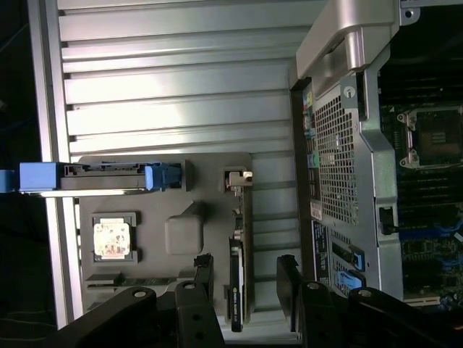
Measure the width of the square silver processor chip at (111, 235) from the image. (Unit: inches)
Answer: roughly 1.7 inches
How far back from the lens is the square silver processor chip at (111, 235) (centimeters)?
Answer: Roughly 34.3 centimeters from the viewpoint.
